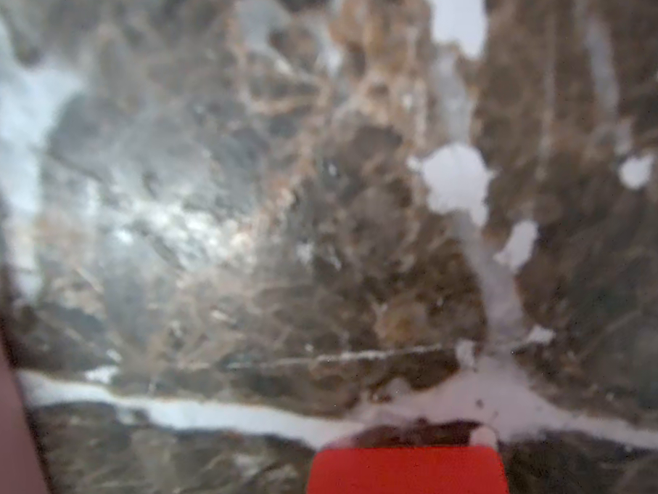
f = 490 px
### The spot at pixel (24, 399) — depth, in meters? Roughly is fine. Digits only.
0.08

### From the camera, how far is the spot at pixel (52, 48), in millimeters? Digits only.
62

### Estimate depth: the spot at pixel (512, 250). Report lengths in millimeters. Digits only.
61

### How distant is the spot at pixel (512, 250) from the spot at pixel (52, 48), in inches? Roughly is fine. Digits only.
2

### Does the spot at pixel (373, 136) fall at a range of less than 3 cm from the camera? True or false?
False

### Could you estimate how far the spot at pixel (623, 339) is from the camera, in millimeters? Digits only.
62

